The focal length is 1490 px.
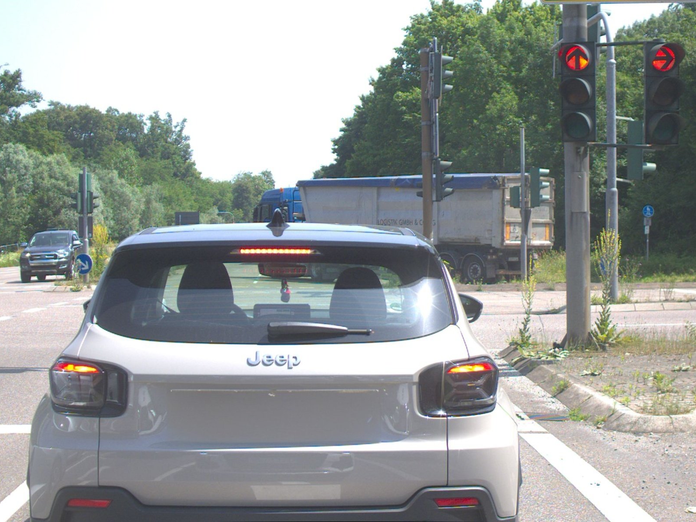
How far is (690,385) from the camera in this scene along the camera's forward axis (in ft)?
44.4

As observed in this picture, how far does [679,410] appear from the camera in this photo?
37.3ft

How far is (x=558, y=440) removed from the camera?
432 inches

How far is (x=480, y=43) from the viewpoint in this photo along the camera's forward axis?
2902 inches

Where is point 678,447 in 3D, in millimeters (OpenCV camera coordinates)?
(2359, 1323, 10665)

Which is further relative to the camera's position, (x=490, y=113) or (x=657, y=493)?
(x=490, y=113)

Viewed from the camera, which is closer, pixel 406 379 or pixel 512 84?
pixel 406 379

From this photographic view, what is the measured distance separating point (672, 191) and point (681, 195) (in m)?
1.19

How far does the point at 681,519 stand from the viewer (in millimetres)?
8009

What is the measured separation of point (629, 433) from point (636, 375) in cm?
325

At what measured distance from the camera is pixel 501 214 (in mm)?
49147

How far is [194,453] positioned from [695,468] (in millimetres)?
5538

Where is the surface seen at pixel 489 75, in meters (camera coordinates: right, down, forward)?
(6.63, -8.62, 69.68)

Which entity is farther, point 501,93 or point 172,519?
point 501,93

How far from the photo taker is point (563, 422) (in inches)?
485

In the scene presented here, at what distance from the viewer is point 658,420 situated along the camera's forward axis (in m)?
11.3

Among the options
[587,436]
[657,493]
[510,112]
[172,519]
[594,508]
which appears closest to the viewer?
[172,519]

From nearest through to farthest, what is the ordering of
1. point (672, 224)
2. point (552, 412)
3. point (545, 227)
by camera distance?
point (552, 412)
point (545, 227)
point (672, 224)

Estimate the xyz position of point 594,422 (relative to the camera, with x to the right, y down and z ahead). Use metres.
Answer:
(2.00, 1.30, 12.13)

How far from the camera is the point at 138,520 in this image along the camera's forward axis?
487cm

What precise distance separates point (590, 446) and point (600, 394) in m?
2.34

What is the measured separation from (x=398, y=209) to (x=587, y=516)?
4470cm

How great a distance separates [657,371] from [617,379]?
684 millimetres
